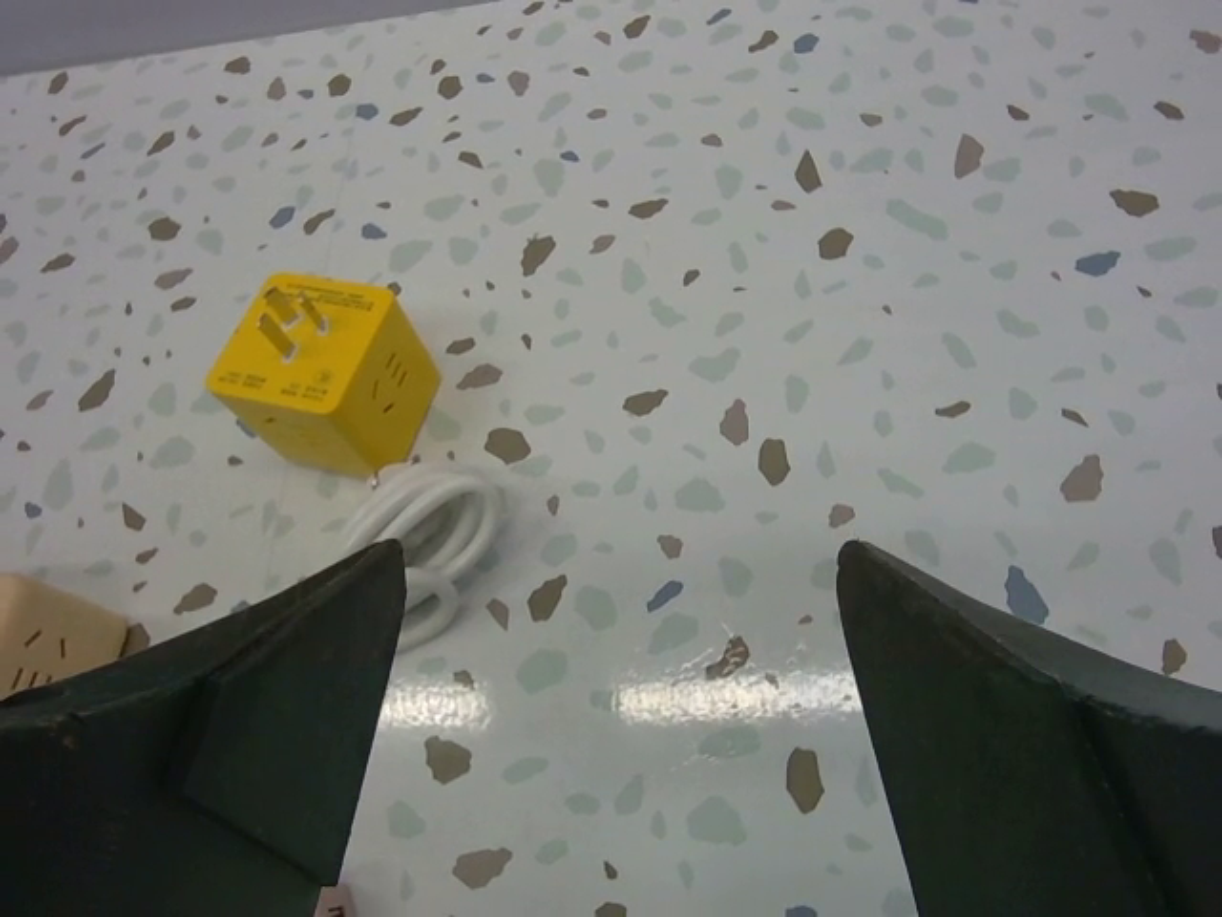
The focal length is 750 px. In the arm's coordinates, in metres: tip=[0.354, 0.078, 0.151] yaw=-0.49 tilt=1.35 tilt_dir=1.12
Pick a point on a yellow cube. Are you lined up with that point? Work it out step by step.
Yellow cube: at (329, 373)
Where the gripper would land if lowered vertically: (686, 690)
Error right in the image ≈ -0.121 m
Error up in the image ≈ 0.106 m
Image right, in the arm's axes = (cos(yaw), sin(yaw)) = (cos(-0.49), sin(-0.49)) = (0.882, -0.471)
Image up, in the arm's axes = (-sin(yaw), cos(yaw)) = (0.471, 0.882)
Move = error right × image right + error up × image up = -0.121 × (0.882, -0.471) + 0.106 × (0.471, 0.882) = (-0.057, 0.150) m
Target = tip + move = (0.354, 0.078) + (-0.057, 0.150) = (0.297, 0.228) m
Distance to move = √((-0.057)² + 0.150²) = 0.160 m
Lined up (within 0.02 m)? 0.160 ≥ 0.02, so no
